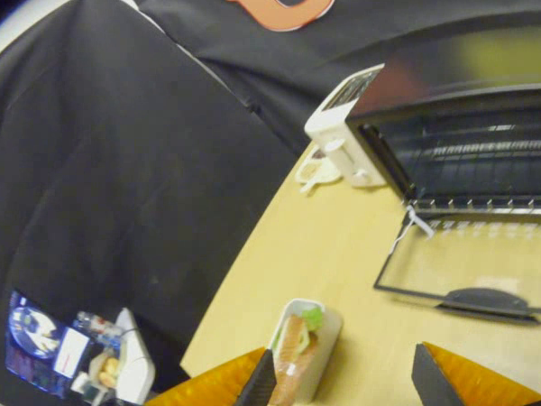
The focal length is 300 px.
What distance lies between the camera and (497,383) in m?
0.065

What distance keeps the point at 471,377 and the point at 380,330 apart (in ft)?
0.769

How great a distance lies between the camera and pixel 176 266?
3.285 ft

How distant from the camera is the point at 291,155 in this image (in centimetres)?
110.4

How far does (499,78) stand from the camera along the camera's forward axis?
168mm

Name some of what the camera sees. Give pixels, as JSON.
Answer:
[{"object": "white appliance", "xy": [341, 129]}, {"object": "toaster oven", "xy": [526, 133]}, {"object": "food tray", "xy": [305, 350]}]

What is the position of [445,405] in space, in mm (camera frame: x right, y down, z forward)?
(59, 84, 68)

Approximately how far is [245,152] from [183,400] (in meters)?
1.032

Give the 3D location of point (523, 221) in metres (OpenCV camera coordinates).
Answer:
(0.274, 0.012, 0.237)

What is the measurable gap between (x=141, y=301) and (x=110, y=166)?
540mm

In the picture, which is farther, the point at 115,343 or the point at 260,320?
the point at 115,343

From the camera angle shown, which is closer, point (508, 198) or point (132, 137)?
point (508, 198)

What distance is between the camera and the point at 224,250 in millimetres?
1081

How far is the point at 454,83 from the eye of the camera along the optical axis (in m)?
0.204

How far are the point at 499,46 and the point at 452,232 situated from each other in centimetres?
27.1

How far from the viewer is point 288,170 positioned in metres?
1.122

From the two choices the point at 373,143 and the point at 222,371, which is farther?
the point at 373,143

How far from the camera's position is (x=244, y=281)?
54.2 centimetres
